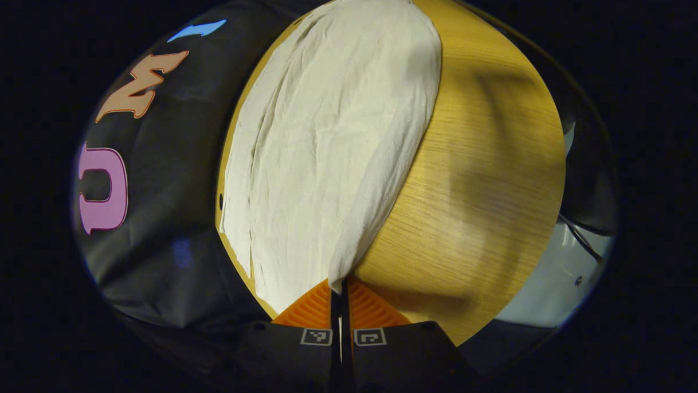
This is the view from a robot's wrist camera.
- What is the distance between the camera and the wooden table near 481,182?
- 0.072 m
- Judging from the image, how far is the wooden table near 481,182 from the spot at 383,337?
- 0.089 m
- Check the photo: how much farther is the spot at 325,93 than the spot at 408,194?
- 0.046 m
- Please determine whether the spot at 360,171 is closer to the camera than the spot at 195,271. Return a boolean.
- True
- Work out which of the spot at 458,220 and the spot at 304,98 is closer to the camera.
- The spot at 458,220
